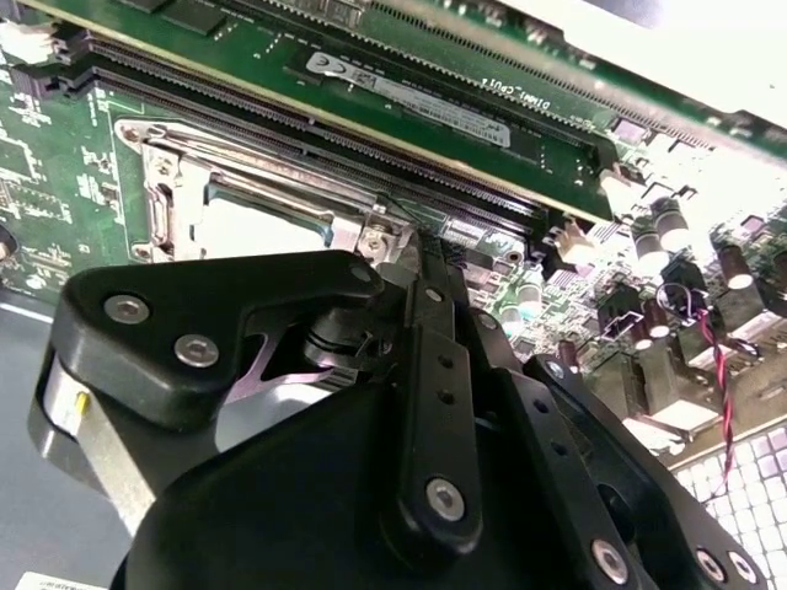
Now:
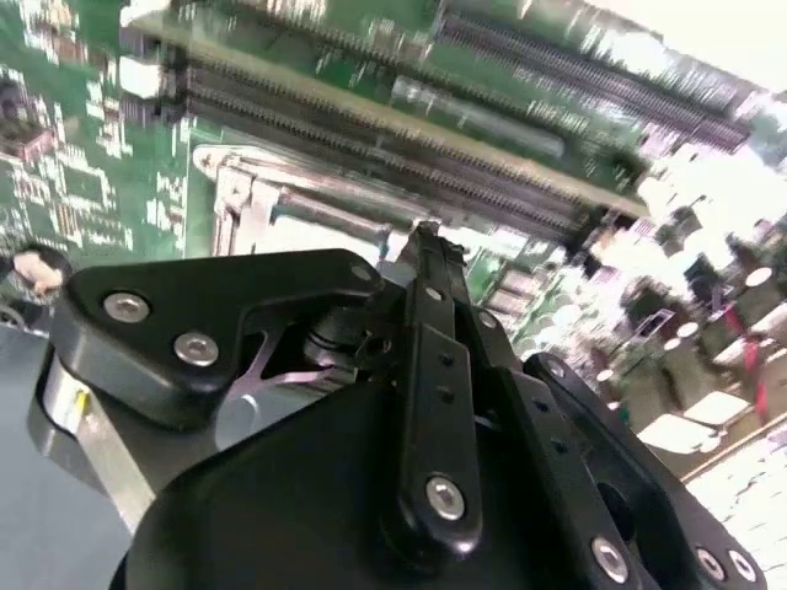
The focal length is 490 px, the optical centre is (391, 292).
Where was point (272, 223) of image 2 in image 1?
[206, 203]
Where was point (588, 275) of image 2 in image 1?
[548, 274]
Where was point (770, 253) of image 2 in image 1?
[757, 253]
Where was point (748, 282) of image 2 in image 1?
[730, 284]
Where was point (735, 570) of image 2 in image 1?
on the gripper
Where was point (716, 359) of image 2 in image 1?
[690, 362]
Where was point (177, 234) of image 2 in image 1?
[115, 210]
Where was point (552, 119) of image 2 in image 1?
[510, 96]
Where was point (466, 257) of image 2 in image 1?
hidden
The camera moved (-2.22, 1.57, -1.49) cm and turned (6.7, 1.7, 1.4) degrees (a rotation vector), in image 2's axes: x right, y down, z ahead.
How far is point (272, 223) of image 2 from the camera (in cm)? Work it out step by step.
Same point in image 1: (206, 203)
Lens distortion: small
Without the rotation = (206, 203) rotated by (-6.7, -1.7, -1.4) degrees = (190, 265)
Shift in x = 190 - 272 = -82 px
Pixels from centre = 190 - 391 = -201 px
Depth = (focal length · move right - pixels from centre · move ahead) / shift = (490 · (-2.22) - (-201) · (-1.49)) / (-82) = (-1087.8 - 299.49) / (-82) = -1387.29 / (-82) = 16.9 cm
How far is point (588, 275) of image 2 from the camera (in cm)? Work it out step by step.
Same point in image 1: (548, 274)
Lens distortion: small
Without the rotation = (548, 274) rotated by (-6.7, -1.7, -1.4) degrees = (533, 328)
Shift in x = 533 - 588 = -55 px
Pixels from centre = 533 - 391 = 142 px
Depth = (focal length · move right - pixels from centre · move ahead) / shift = (490 · (-2.22) - 142 · (-1.49)) / (-55) = (-1087.8 - (-211.58)) / (-55) = -876.22 / (-55) = 15.9 cm
